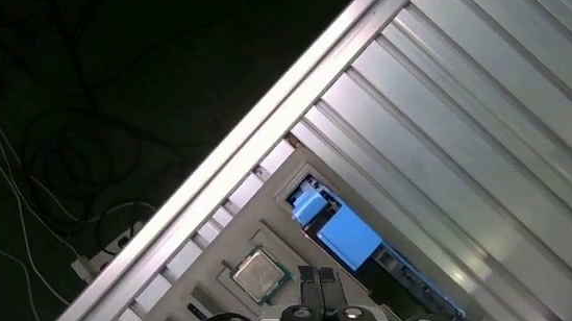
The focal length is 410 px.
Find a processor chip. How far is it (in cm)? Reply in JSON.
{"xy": [257, 275], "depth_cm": 33.7}
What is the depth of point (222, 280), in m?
0.340
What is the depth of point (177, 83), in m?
1.197
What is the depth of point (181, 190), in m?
0.358
